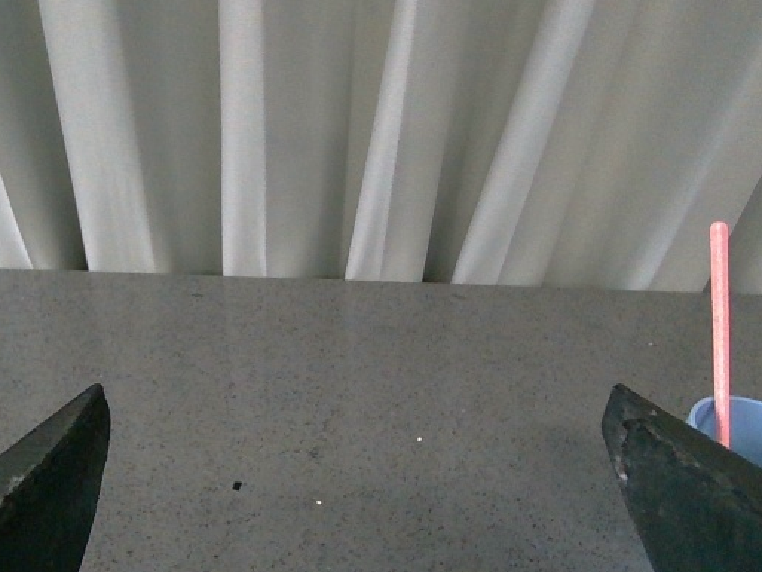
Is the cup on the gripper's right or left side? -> right
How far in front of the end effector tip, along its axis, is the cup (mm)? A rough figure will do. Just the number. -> 195
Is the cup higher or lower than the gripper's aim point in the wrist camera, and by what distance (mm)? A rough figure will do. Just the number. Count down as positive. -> +182
